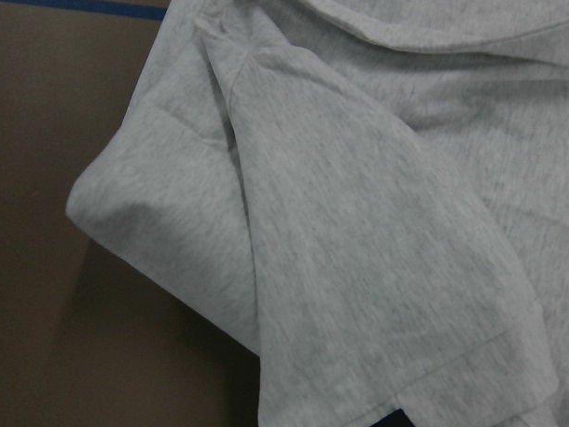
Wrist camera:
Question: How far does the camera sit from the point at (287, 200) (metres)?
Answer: ~0.203 metres

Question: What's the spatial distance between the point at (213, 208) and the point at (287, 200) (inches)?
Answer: ~1.4 inches

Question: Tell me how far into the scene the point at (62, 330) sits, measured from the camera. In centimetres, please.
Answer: ~24.1 centimetres

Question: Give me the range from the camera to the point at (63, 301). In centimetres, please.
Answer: ~24.5 centimetres

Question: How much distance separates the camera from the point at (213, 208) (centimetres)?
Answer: ~19.1 centimetres

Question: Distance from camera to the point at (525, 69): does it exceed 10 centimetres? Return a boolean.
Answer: true

